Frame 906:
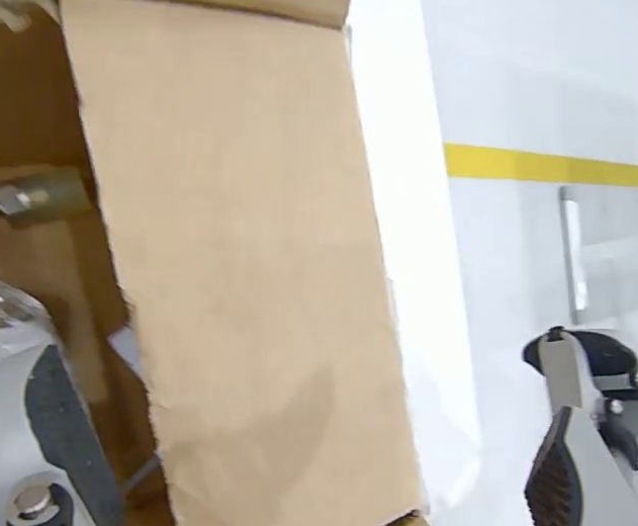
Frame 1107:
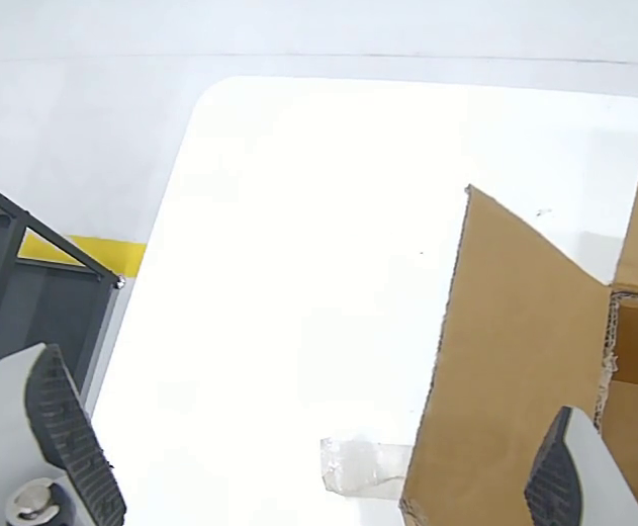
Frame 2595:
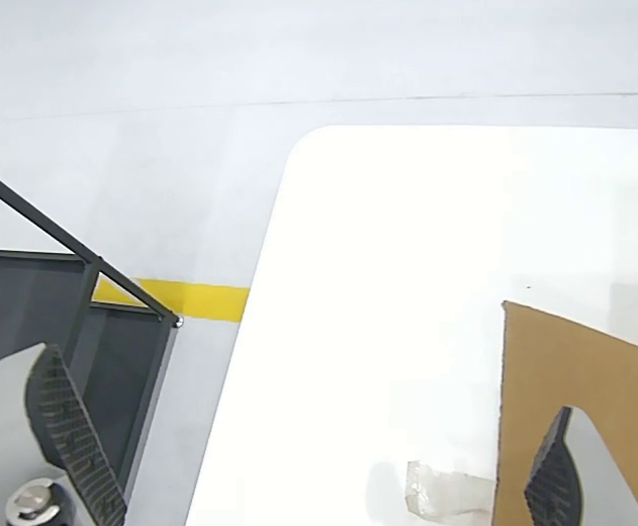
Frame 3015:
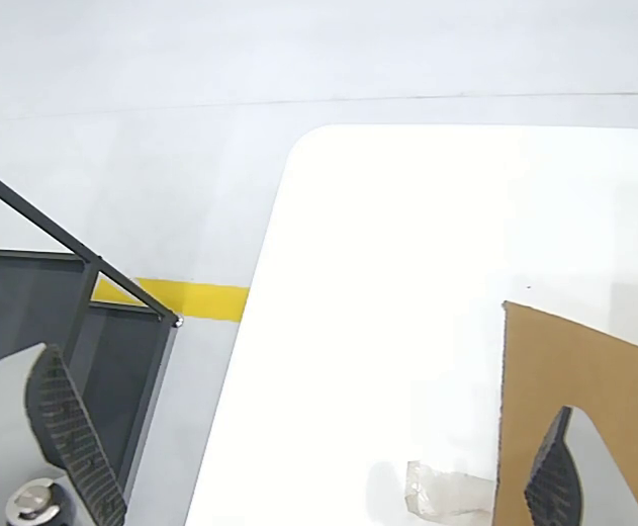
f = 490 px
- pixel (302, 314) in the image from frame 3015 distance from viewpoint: 0.52 m
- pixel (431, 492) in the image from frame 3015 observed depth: 0.41 m
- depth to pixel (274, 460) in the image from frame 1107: 0.41 m
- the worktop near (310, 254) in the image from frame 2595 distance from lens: 0.55 m
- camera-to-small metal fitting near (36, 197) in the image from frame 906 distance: 0.27 m
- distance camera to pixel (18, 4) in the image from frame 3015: 2.14 m
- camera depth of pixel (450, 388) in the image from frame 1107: 0.19 m
